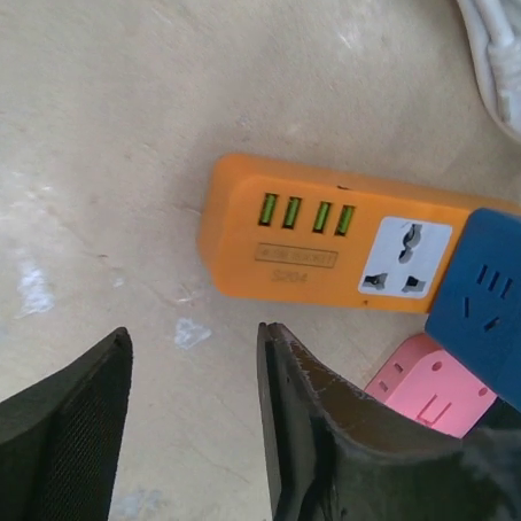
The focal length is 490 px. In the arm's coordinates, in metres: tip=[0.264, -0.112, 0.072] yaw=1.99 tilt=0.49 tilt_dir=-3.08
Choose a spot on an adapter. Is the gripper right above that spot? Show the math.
Adapter: at (323, 236)
Spot straight below the gripper: (179, 249)
Gap right in the picture: about 0.052 m
Gap up in the picture: about 0.013 m
Picture right, in the arm's axes = (cos(yaw), sin(yaw)) = (cos(1.99), sin(1.99)) = (-0.407, 0.913)
Picture up, in the arm's axes = (-sin(yaw), cos(yaw)) = (-0.913, -0.407)
Move = gap right * picture right + gap up * picture up = 0.052 * (-0.407, 0.913) + 0.013 * (-0.913, -0.407) = (-0.033, 0.042) m
Target = tip + move = (0.264, -0.112) + (-0.033, 0.042) = (0.231, -0.070) m
Length of the move = sqrt((-0.033)^2 + 0.042^2) = 0.053 m
Lined up (within 0.02 m)? 0.053 >= 0.02, so no
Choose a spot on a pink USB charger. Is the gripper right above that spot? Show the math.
Pink USB charger: at (425, 383)
Spot straight below the gripper: (179, 249)
Gap right in the picture: about 0.123 m
Gap up in the picture: about -0.079 m
Picture right, in the arm's axes = (cos(yaw), sin(yaw)) = (cos(1.99), sin(1.99)) = (-0.407, 0.913)
Picture up, in the arm's axes = (-sin(yaw), cos(yaw)) = (-0.913, -0.407)
Move = gap right * picture right + gap up * picture up = 0.123 * (-0.407, 0.913) + (-0.079) * (-0.913, -0.407) = (0.022, 0.144) m
Target = tip + move = (0.264, -0.112) + (0.022, 0.144) = (0.286, 0.032) m
Length of the move = sqrt(0.022^2 + 0.144^2) = 0.146 m
Lined up (within 0.02 m)? 0.146 >= 0.02, so no
